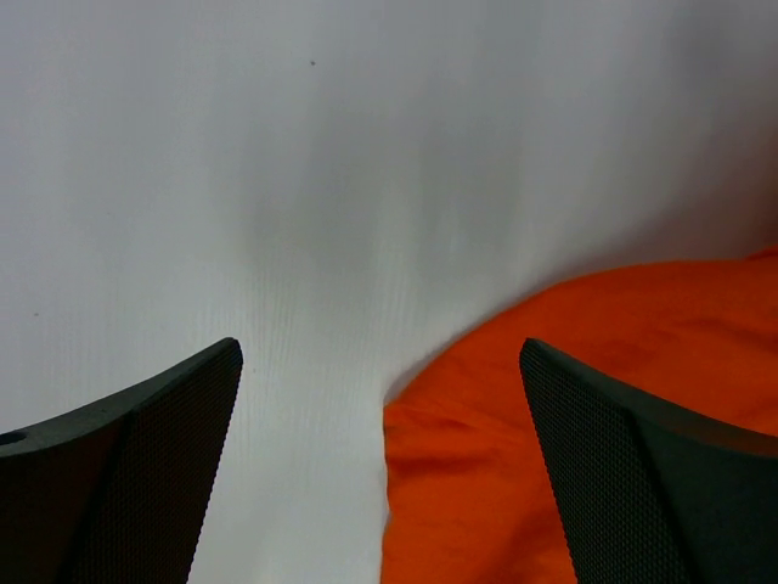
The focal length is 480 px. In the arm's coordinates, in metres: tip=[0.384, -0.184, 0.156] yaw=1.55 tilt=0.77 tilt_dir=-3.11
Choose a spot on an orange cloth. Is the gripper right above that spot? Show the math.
Orange cloth: pixel (685, 331)
Spot straight below the gripper: (392, 300)
Gap right in the image ≈ 0.167 m
Gap up in the image ≈ -0.016 m
Image right, in the arm's axes = (cos(yaw), sin(yaw)) = (cos(1.55), sin(1.55)) = (0.021, 1.000)
Image up, in the arm's axes = (-sin(yaw), cos(yaw)) = (-1.000, 0.021)
Move = gap right · image right + gap up · image up = 0.167 · (0.021, 1.000) + (-0.016) · (-1.000, 0.021) = (0.020, 0.167) m
New position = tip + move = (0.384, -0.184) + (0.020, 0.167) = (0.404, -0.017) m
Distance to move = √(0.020² + 0.167²) = 0.168 m
Lined up (within 0.02 m)? 0.168 ≥ 0.02, so no
